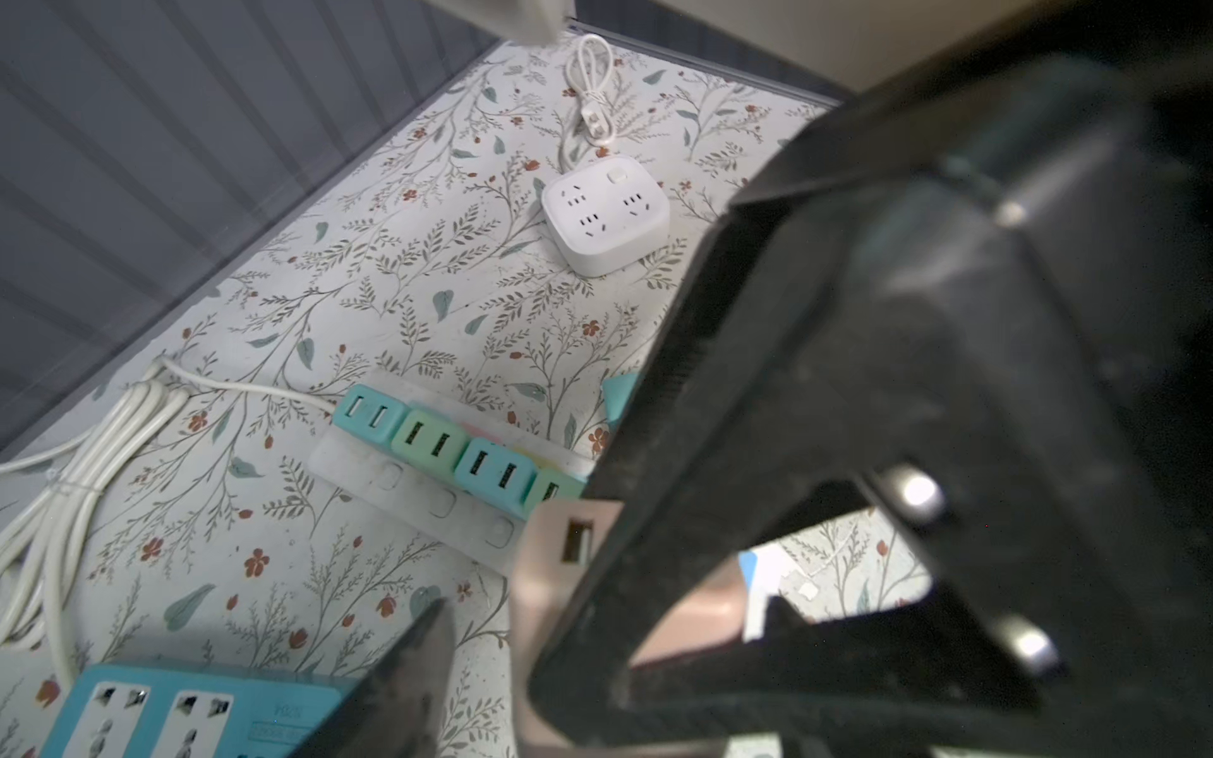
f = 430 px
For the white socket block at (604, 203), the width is 10.1 cm.
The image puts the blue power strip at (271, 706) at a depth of 22.4 cm.
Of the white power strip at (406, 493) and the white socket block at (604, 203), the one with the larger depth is the white socket block.
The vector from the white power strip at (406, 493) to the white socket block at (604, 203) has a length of 26.2 cm.
